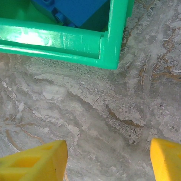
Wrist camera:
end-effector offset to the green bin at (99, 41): 7mm to the left, 59mm up, 44mm forward
